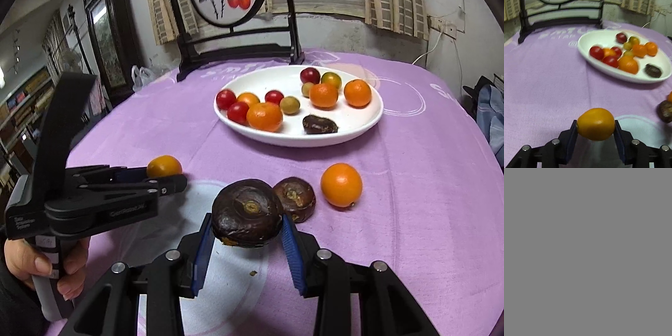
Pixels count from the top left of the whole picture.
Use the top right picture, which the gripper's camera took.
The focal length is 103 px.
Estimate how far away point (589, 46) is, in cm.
25.7
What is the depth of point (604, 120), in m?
0.101
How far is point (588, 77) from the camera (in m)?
0.194
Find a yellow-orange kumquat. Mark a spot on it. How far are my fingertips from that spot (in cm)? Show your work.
Where the fingertips would meet: pixel (595, 123), depth ≈ 13.1 cm
Yellow-orange kumquat: pixel (596, 126), depth ≈ 9.8 cm
Forward = object depth - fingertip depth = 9.8 - 13.1 = -3.3 cm
Right of the fingertips ≈ 0.1 cm
Down from the fingertips ≈ -0.5 cm
Straight-line distance = √(forward² + right² + down²) = √((-3.3)² + 0.1² + (-0.5)²) = 3.3 cm
